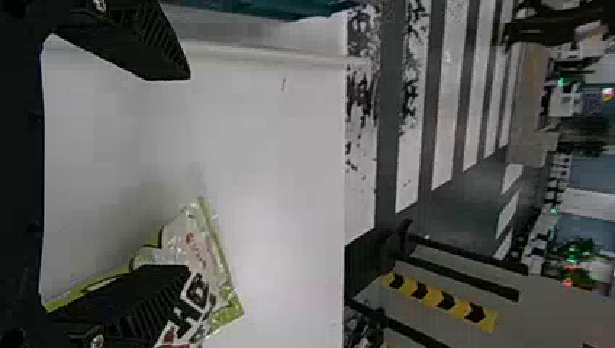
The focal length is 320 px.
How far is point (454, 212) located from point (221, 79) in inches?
153.03

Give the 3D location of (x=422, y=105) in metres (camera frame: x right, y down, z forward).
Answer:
(0.940, -0.551, 2.563)

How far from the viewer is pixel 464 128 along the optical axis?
3.483 meters

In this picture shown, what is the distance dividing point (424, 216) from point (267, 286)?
280.3cm

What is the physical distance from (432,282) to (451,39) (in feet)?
6.910

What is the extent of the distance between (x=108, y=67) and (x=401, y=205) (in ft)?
8.183

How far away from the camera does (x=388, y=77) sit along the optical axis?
208.0 cm

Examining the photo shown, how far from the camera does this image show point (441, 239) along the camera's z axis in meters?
3.509

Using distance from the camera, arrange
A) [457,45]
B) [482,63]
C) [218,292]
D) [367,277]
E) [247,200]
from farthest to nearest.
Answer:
[482,63], [457,45], [367,277], [247,200], [218,292]

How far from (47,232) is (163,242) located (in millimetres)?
88

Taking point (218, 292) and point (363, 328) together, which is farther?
point (363, 328)

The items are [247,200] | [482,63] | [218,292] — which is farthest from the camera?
[482,63]

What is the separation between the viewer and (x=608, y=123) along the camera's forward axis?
1040.2 cm

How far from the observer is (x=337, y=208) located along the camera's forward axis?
553 millimetres

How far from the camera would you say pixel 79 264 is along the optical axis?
274mm

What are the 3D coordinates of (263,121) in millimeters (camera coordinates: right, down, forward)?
(-57, -66, 402)

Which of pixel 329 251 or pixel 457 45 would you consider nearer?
pixel 329 251

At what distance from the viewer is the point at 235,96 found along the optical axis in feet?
1.201

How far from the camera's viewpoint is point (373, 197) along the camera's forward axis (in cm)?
219.4

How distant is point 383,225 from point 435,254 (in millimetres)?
921

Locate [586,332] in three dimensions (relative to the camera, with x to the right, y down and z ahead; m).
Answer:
(1.726, 0.994, 1.935)

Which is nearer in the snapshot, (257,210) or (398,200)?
(257,210)

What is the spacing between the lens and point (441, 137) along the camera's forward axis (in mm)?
2996
